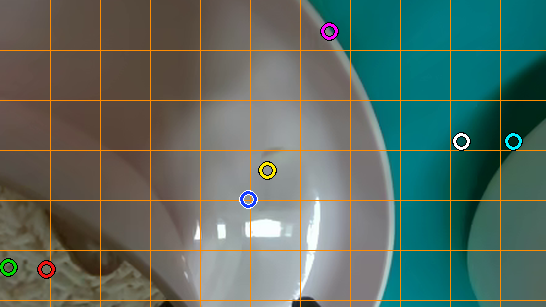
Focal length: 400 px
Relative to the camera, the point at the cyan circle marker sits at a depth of twelve centimetres.
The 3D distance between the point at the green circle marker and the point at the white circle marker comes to thirteen centimetres.
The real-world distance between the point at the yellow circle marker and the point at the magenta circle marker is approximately four centimetres.
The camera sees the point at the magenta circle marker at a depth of nine centimetres.
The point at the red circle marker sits ten centimetres from the camera.
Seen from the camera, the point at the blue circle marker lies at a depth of eleven centimetres.
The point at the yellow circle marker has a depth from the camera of ten centimetres.
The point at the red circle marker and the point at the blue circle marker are six centimetres apart.
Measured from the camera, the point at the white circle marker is twelve centimetres away.
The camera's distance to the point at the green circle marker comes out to ten centimetres.
